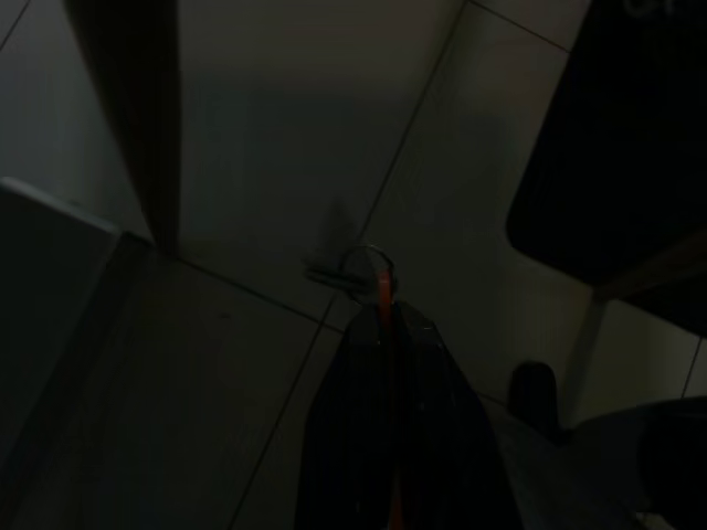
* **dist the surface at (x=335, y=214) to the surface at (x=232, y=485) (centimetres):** 42
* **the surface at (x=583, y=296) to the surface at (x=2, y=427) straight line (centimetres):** 81
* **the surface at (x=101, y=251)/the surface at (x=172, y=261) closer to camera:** surface at (x=101, y=251)
